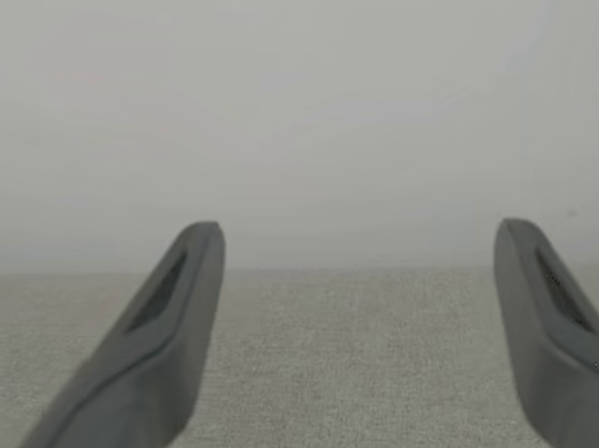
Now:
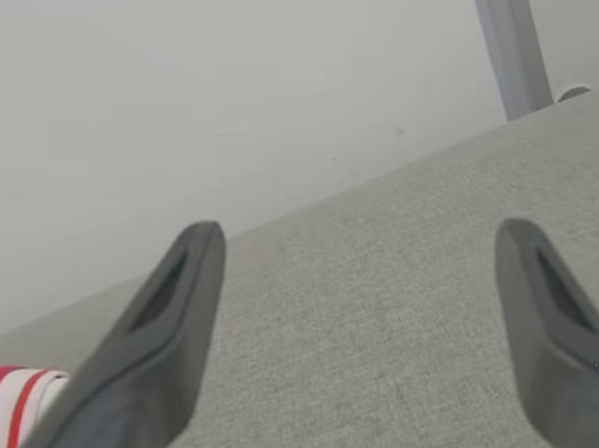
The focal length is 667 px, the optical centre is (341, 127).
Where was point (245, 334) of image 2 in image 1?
[408, 396]
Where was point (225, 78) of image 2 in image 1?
[424, 107]
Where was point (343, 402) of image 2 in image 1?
out of view
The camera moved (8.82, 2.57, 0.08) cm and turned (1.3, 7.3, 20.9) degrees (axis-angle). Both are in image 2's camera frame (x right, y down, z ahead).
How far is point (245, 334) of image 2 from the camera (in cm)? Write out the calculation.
Same point in image 1: (408, 396)
Lens distortion: small
Without the rotation = (408, 396) rotated by (-1.3, -7.3, -20.9) degrees = (419, 383)
Shift in x = 419 − 245 = 174 px
Pixels from centre = 419 − 341 = 78 px
Depth = (focal length × move right − pixels from centre × move ahead) ÷ shift = (667 × 8.82 − 78 × 0.08) ÷ 174 = (5882.94 − 6.24) ÷ 174 = 5876.7 ÷ 174 = 33.8 cm
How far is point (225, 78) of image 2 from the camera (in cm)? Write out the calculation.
Same point in image 1: (424, 107)
Lens distortion: small
Without the rotation = (424, 107) rotated by (-1.3, -7.3, -20.9) degrees = (331, 109)
Shift in x = 331 − 225 = 106 px
Pixels from centre = 331 − 341 = -10 px
Depth = (focal length × move right − pixels from centre × move ahead) ÷ shift = (667 × 8.82 − (-10) × 0.08) ÷ 106 = (5882.94 − (-0.8)) ÷ 106 = 5883.74 ÷ 106 = 55.5 cm
